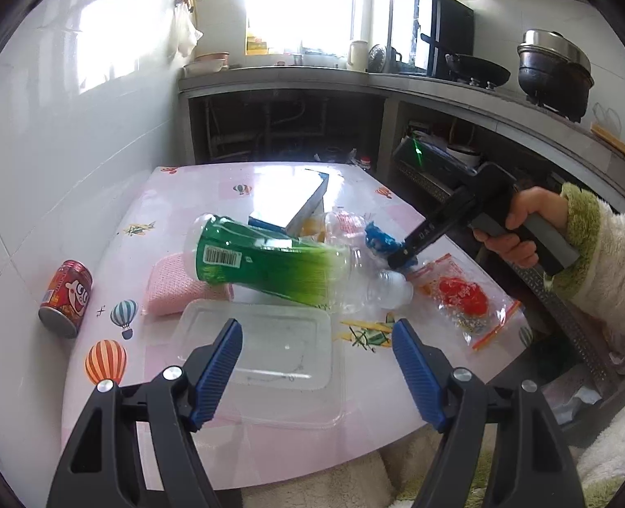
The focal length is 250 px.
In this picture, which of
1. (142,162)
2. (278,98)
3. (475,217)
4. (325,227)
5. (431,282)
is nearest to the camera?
(475,217)

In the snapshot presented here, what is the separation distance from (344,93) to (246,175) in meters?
1.00

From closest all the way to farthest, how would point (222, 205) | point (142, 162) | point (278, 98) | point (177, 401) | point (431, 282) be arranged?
1. point (177, 401)
2. point (431, 282)
3. point (222, 205)
4. point (142, 162)
5. point (278, 98)

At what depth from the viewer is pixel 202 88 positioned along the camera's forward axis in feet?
2.82

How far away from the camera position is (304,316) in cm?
22.8

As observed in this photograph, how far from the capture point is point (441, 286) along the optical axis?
27.5 cm

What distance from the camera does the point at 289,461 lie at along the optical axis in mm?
141

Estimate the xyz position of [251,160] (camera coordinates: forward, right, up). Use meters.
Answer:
(1.481, -0.383, 0.591)

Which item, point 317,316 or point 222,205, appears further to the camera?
point 222,205

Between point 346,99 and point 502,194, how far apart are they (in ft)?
4.60

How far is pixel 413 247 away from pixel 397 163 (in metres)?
1.00

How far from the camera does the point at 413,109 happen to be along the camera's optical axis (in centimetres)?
95.4

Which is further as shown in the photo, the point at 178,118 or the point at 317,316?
the point at 178,118

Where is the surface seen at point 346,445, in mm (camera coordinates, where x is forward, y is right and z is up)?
(152, 27, -146)

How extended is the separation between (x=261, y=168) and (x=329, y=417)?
1.738 ft

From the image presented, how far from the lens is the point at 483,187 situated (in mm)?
174

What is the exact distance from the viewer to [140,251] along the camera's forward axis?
0.31m

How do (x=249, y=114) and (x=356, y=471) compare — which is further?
(x=249, y=114)

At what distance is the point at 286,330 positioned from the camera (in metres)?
0.21

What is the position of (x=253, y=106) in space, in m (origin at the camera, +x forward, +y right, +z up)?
(1.264, -0.342, 0.861)

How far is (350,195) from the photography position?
0.46 m

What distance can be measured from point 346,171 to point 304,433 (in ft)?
1.77

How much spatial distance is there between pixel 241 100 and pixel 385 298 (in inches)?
55.18
